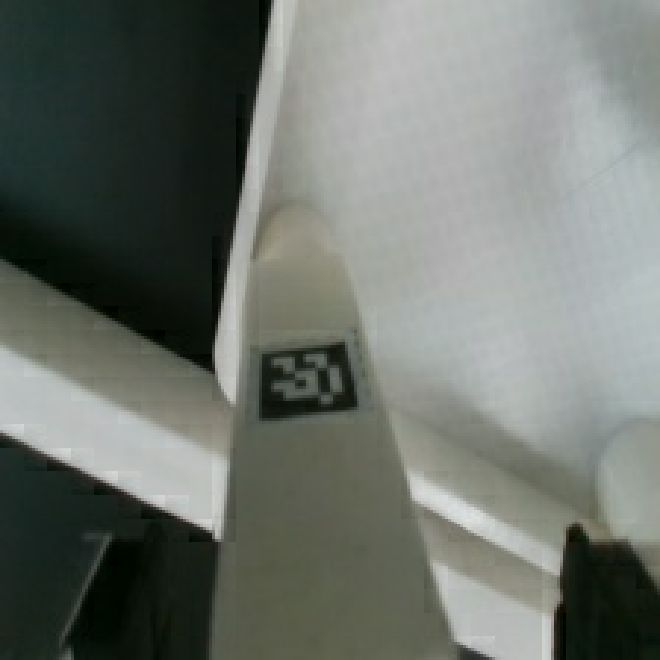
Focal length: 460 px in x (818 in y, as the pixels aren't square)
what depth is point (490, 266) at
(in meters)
Roughly 0.191 m
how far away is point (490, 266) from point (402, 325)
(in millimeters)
Roughly 38 mm
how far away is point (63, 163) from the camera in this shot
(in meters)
Roughly 0.173 m
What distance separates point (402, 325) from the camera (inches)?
Roughly 7.7 in
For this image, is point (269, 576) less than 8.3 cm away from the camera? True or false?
True
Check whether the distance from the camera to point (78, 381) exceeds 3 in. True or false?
True
